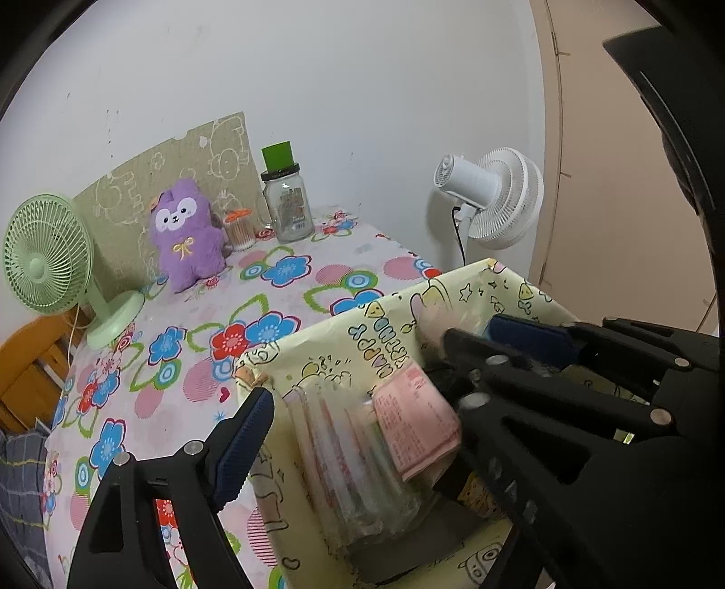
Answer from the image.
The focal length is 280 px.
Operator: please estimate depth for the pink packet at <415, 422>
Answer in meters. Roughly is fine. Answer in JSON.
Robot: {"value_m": 0.14}
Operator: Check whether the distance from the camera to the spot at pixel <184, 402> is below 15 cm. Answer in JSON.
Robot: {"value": false}
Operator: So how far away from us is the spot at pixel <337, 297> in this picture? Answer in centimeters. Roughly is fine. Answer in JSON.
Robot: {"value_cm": 35}
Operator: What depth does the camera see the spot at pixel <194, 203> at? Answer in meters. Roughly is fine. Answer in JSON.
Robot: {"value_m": 0.43}
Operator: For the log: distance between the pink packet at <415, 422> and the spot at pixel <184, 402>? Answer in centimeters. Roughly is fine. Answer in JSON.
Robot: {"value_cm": 25}
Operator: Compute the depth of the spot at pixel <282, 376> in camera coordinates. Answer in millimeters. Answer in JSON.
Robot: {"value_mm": 164}
